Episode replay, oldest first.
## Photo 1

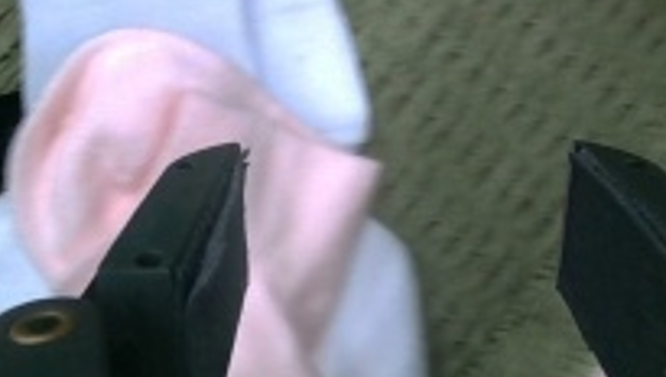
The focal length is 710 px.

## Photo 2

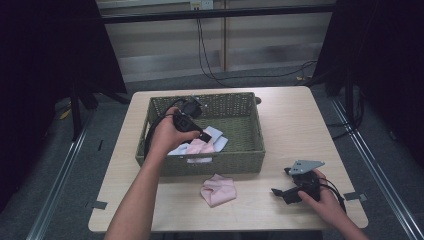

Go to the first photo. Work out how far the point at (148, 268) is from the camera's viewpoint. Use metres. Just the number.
0.071

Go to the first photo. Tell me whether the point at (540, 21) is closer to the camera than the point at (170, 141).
No

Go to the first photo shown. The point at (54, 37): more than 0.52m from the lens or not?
No

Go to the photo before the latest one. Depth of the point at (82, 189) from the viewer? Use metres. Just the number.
0.181

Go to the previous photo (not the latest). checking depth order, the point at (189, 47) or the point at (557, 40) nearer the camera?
point at (189, 47)

